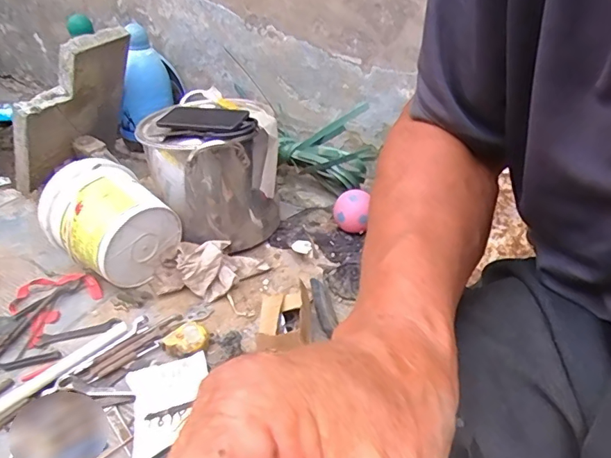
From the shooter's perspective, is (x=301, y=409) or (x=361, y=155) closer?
(x=301, y=409)

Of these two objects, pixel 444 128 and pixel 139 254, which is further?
pixel 139 254

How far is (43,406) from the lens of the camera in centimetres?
71.3

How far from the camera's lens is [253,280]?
0.94 m

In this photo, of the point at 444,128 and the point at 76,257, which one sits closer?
the point at 444,128

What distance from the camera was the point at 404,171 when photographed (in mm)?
294

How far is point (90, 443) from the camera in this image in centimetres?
67.6

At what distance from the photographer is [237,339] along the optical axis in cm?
75.3

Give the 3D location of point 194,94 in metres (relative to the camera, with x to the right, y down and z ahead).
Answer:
(-0.238, -0.288, 1.038)

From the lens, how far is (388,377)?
0.15 m

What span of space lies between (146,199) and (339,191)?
0.50 m

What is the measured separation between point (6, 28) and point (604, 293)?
1785 millimetres

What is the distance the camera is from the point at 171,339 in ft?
2.57

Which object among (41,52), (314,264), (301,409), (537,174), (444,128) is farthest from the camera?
(41,52)

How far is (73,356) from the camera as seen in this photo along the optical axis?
768 mm

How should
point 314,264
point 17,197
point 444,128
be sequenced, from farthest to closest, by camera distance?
point 17,197
point 314,264
point 444,128

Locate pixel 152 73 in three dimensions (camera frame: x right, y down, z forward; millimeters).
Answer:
(-403, -410, 1281)

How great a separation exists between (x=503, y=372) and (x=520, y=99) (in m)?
0.15

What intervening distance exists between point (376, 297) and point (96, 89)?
1.10m

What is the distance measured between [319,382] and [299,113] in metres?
1.13

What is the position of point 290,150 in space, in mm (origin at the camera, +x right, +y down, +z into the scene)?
(-36, -192, 1185)

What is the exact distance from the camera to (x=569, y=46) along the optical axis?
217 millimetres

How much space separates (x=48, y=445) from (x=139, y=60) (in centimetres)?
91.3
